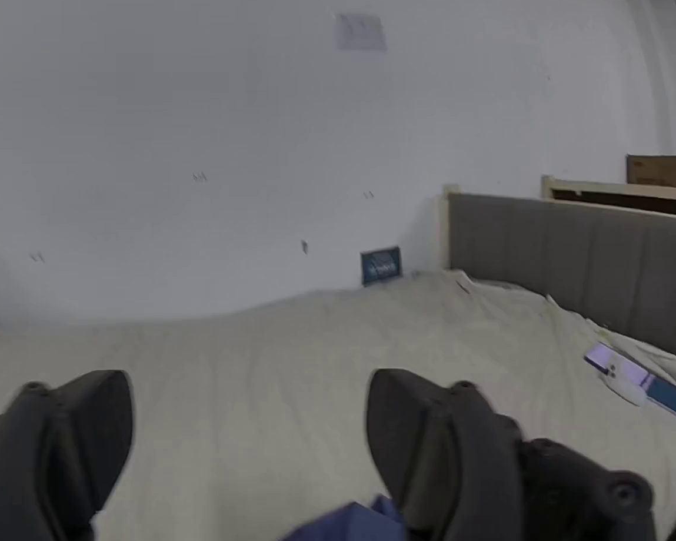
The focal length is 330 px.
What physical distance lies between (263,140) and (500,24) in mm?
1459

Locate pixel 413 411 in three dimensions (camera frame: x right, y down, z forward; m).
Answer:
(0.023, 0.039, 0.089)

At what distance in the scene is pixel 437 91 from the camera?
1.272 m

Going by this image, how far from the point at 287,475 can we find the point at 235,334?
21.04 inches

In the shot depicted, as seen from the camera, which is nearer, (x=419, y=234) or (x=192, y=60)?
(x=192, y=60)

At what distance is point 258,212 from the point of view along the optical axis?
110.6 centimetres

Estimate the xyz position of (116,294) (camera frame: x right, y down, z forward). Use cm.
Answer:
(-75.4, 10.4, 97.9)

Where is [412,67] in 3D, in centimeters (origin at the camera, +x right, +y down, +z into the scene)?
(35.4, -80.8, 120.2)

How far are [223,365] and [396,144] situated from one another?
3.311ft

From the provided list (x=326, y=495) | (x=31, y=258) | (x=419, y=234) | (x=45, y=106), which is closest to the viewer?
(x=326, y=495)

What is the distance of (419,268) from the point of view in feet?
4.672

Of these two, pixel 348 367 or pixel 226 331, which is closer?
pixel 348 367

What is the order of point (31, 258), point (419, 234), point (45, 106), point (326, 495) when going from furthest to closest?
point (419, 234)
point (31, 258)
point (45, 106)
point (326, 495)

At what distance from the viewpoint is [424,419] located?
3.29 inches

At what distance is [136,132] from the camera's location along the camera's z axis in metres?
0.875

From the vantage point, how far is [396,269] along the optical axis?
137.8cm

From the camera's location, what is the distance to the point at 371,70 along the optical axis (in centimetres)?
113.8

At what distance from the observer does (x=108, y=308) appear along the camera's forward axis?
0.978 metres

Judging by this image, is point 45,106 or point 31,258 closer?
point 45,106

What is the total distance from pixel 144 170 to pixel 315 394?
0.860 m

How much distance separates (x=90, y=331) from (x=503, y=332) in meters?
1.234

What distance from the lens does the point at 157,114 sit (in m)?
0.889

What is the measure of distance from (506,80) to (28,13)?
2163 mm
